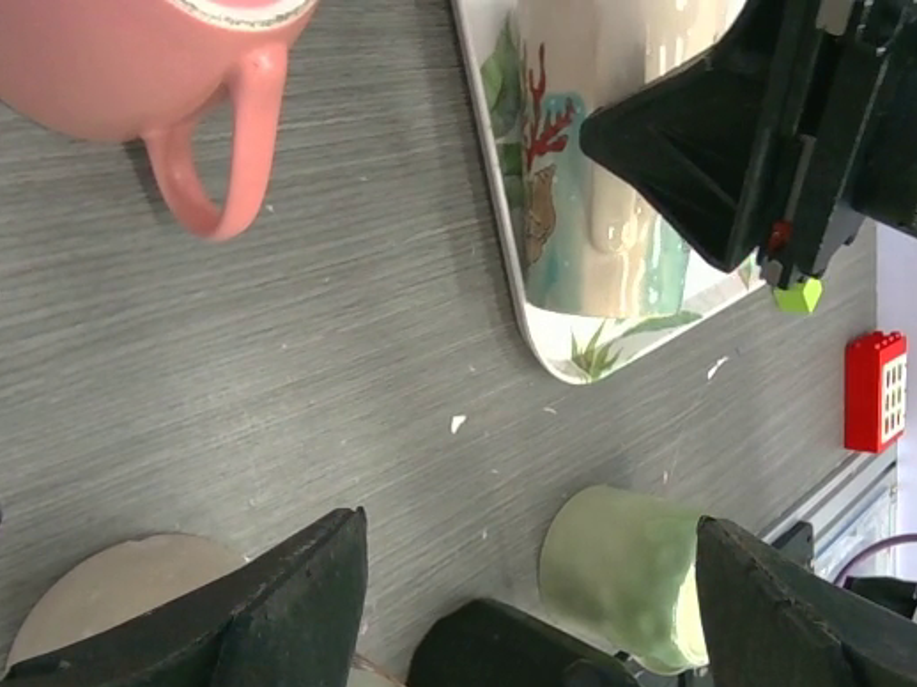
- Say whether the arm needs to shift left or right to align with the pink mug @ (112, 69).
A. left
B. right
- A
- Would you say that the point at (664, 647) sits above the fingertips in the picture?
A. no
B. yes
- A
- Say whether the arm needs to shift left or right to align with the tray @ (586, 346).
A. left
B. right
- B
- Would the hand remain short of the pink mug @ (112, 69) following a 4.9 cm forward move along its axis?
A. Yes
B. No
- A
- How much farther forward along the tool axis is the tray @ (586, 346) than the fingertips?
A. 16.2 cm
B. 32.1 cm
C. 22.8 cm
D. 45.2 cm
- C
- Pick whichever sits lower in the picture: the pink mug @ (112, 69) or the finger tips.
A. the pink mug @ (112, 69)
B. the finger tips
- B
